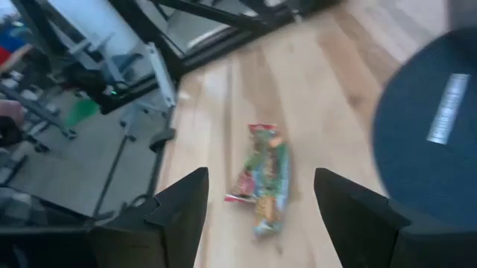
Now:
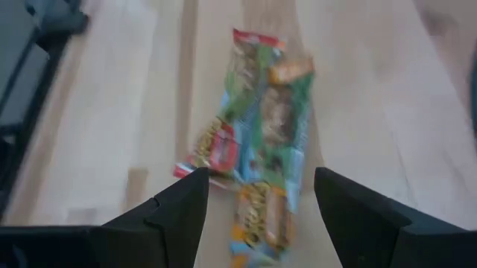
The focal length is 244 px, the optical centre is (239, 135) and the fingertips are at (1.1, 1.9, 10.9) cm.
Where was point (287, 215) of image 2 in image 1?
[276, 208]
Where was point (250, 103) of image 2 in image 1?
[260, 161]
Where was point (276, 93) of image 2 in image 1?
[270, 153]
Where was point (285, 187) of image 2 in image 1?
[276, 197]
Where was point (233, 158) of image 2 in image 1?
[252, 187]
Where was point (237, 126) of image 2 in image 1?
[253, 173]
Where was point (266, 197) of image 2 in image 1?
[266, 202]
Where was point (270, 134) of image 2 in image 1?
[267, 173]
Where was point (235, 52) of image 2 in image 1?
[250, 136]
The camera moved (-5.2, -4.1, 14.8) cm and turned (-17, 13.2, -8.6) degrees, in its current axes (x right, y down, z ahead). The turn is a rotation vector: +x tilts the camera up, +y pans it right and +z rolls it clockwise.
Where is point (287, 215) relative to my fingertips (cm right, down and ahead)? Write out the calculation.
In image 1: (276, 208)
Lens distortion: small
With the camera's turn undone = (276, 208) rotated by (17, -13.2, 8.6) degrees = (213, 134)
Shift in y = 134 - 215 = -81 px
Pixels from centre = 134 - 135 = -1 px
Depth = (focal length * move down - pixels from centre * move ahead) / shift = (244 * (-4.1) - (-1) * 14.8) / (-81) = (-1000.4 - (-14.8)) / (-81) = -985.6 / (-81) = 12.2 cm
Right of the camera = (x - centre x) * depth / focal length = (287 - 239) * 12.2 / 244 = 2.4 cm
Down from the camera = (y - centre y) * depth / focal length = (215 - 135) * 12.2 / 244 = 4.0 cm
Offset = (right, down, depth) - fingertips = (2.4, 4.0, 12.2) - (1.1, 1.9, 10.9) = (1.3, 2.1, 1.3) cm
Between the fingers? no
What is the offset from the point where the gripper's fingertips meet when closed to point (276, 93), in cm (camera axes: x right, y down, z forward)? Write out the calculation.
In image 1: (270, 153)
Lens distortion: small
With the camera's turn undone = (270, 153) rotated by (17, -13.2, 8.6) degrees = (216, 80)
Shift in x = 216 - 276 = -60 px
Pixels from centre = 216 - 239 = -23 px
Depth = (focal length * move right - pixels from centre * move ahead) / shift = (244 * (-5.2) - (-23) * 14.8) / (-60) = (-1268.8 - (-340.4)) / (-60) = -928.4 / (-60) = 15.5 cm
Right of the camera = (x - centre x) * depth / focal length = (276 - 239) * 15.5 / 244 = 2.4 cm
Down from the camera = (y - centre y) * depth / focal length = (93 - 135) * 15.5 / 244 = -2.7 cm
Offset = (right, down, depth) - fingertips = (2.4, -2.7, 15.5) - (1.1, 1.9, 10.9) = (1.3, -4.6, 4.6) cm
Between the fingers? no
